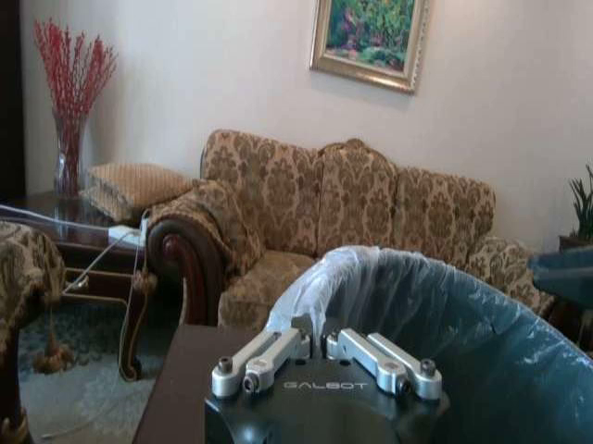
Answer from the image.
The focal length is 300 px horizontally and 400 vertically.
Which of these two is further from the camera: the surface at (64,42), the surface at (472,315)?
The surface at (64,42).
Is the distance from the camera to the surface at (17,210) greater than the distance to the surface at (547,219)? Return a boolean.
False
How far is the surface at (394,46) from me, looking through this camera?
Approximately 2.18 metres.
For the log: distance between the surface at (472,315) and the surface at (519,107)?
Approximately 2.78 metres.
